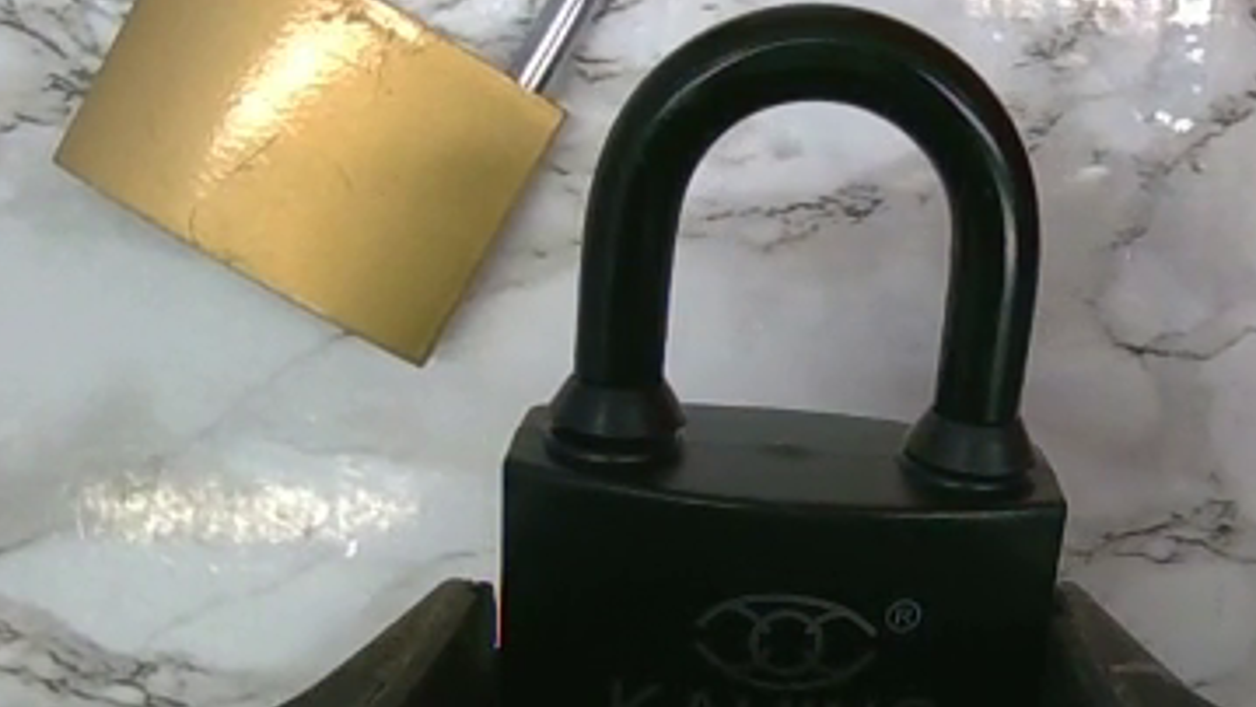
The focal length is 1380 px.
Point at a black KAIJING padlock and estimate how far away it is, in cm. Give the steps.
Pixel: (774, 610)
Endpoints: (509, 455), (1057, 491)
Size in the image = sqrt((1057 - 509)^2 + (491 - 455)^2) = 549 px
Real size ≈ 5.1 cm
Depth = focal length * real size / size in the image = 1380 * 5.1 / 549 = 12.8 cm
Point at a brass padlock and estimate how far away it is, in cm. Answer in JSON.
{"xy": [278, 113], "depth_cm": 21.7}
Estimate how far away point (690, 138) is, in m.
0.121
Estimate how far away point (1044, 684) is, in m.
0.130
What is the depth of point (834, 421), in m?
0.144
